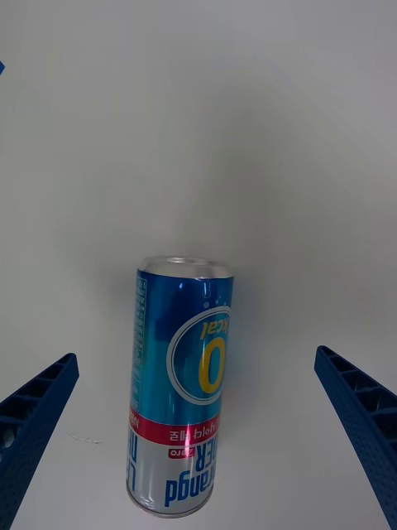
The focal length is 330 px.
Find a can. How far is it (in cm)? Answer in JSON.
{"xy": [181, 319], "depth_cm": 15.6}
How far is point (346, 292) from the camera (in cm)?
17.9
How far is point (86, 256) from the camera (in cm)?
23.0
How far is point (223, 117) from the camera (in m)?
0.192
